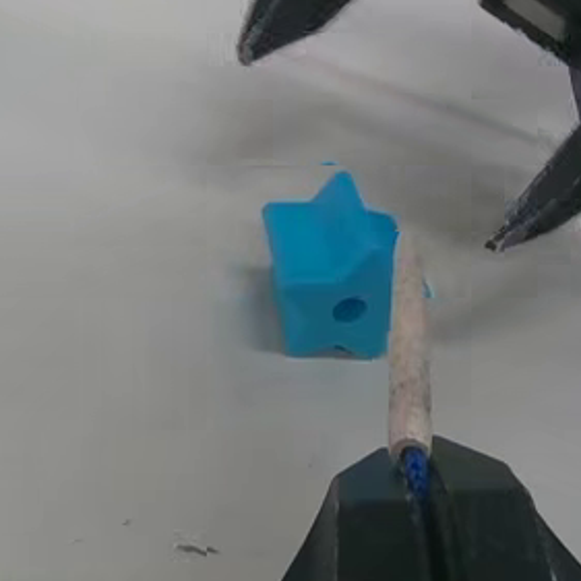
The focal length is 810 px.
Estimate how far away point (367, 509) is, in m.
0.076
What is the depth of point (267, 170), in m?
0.232
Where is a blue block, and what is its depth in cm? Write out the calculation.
Position in the image: (331, 247)
Endpoints: (329, 180), (329, 350)
Size in the image = 350 - 180 = 170 px
Real size: about 3.8 cm
Distance = focal length * real size / size in the image = 810 * 3.8 / 170 = 18.1 cm
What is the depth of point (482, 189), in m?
0.257
